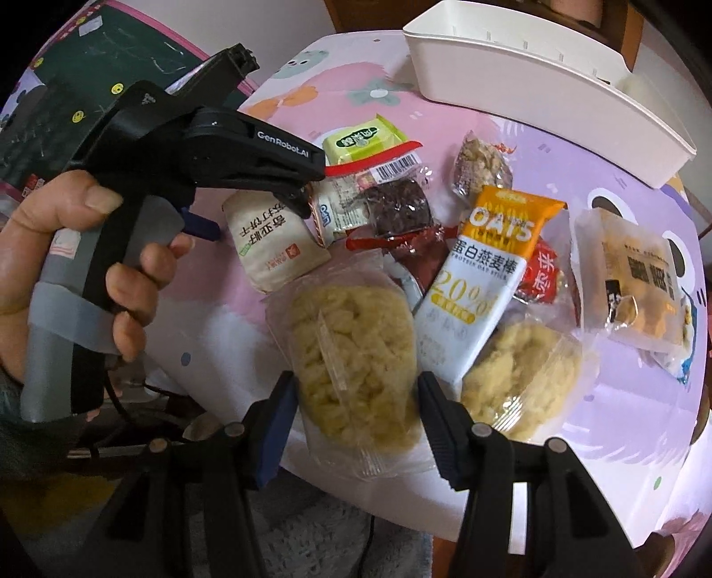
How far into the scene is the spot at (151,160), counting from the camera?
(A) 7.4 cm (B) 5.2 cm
(A) 7.4 cm
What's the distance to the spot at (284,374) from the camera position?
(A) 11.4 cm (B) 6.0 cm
(A) 11.4 cm
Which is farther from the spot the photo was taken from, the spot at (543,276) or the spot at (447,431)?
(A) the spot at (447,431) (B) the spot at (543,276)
(B) the spot at (543,276)
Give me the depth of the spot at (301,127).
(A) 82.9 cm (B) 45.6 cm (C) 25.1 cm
(C) 25.1 cm
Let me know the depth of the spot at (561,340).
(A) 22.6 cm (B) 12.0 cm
(B) 12.0 cm
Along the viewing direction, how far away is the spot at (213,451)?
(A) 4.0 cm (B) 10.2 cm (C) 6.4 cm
(C) 6.4 cm
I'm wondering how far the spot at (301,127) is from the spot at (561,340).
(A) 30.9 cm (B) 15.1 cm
(A) 30.9 cm
